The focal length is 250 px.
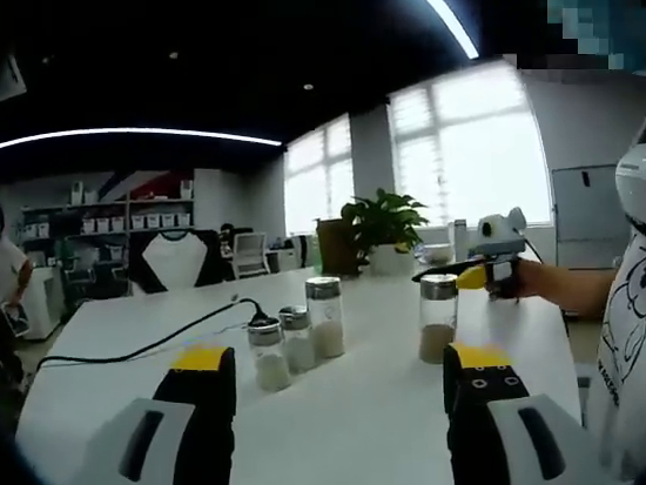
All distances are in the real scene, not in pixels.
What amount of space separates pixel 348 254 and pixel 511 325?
800 mm

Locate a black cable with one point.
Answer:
(146, 345)

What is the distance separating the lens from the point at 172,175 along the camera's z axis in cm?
439.4

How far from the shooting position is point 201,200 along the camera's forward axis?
4.718 m

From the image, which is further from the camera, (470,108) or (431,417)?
(470,108)

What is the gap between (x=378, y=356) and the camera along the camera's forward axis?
34.8cm

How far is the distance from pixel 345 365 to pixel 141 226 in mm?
4963

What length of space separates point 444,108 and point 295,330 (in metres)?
2.837

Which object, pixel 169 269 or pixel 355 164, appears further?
pixel 355 164

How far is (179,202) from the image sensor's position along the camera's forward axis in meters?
4.377

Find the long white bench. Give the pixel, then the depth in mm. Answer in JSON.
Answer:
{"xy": [369, 432], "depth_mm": 186}

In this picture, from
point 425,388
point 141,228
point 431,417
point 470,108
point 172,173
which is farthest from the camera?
point 172,173

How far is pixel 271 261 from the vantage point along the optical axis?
337.9 centimetres

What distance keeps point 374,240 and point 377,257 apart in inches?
3.05

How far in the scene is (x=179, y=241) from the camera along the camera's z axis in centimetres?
103.0

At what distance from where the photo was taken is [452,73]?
2029mm

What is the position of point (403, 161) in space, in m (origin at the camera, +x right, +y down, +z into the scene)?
(0.945, -0.966, 2.716)

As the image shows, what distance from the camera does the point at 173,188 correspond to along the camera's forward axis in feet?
14.388

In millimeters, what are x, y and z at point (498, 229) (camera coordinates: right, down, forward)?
(271, -20, 313)
